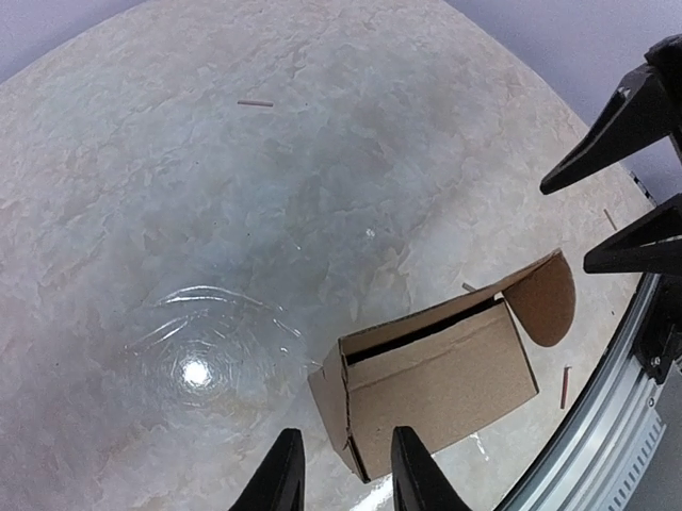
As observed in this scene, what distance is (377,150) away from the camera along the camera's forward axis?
34.9cm

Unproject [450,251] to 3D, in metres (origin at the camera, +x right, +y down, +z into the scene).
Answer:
(0.095, -0.004, 0.323)

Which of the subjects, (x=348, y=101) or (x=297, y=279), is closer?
(x=297, y=279)

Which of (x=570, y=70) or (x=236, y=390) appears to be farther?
(x=570, y=70)

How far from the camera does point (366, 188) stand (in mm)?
332

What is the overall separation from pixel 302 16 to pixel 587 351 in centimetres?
50.9

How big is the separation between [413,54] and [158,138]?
314 millimetres

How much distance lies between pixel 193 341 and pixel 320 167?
0.602ft

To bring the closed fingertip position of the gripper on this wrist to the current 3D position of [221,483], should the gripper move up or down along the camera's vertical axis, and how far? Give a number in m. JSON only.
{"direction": "down", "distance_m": 0.113}

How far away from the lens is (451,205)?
341 millimetres

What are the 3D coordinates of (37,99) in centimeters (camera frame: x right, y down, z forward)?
(-35.4, -18.2, 31.0)

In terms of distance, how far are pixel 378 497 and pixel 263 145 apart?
31.2 cm

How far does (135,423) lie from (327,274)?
0.624 feet

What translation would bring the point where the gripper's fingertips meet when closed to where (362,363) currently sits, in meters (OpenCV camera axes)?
(0.009, 0.000, 0.080)

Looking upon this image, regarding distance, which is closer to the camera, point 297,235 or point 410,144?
point 297,235

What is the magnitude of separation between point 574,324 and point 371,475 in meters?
0.27

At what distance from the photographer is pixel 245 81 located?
0.36 meters

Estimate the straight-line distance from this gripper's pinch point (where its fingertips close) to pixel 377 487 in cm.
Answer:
19.4

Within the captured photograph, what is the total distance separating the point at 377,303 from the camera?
0.29 meters

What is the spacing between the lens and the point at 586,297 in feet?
1.10

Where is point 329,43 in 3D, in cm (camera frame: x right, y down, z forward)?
(-1.5, -25.3, 39.9)

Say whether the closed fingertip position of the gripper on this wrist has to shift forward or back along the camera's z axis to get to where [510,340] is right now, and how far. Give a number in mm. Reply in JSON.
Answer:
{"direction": "forward", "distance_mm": 95}

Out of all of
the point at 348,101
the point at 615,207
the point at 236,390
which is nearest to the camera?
the point at 236,390

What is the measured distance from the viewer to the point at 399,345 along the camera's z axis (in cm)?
17.8

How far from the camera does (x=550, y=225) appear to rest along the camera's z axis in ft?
1.17

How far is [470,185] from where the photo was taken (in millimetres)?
355

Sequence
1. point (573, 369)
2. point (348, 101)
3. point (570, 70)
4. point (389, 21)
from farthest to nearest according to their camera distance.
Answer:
point (570, 70), point (389, 21), point (348, 101), point (573, 369)
